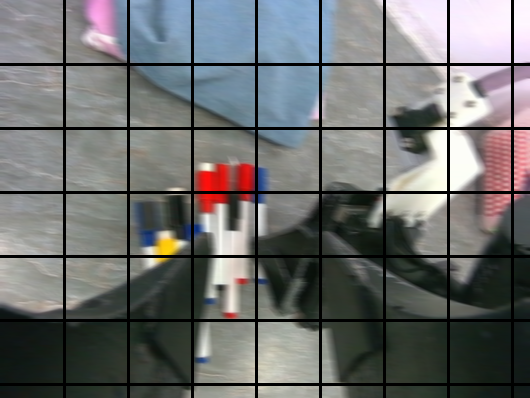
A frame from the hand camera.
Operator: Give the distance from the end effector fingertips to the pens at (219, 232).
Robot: 4.9 inches
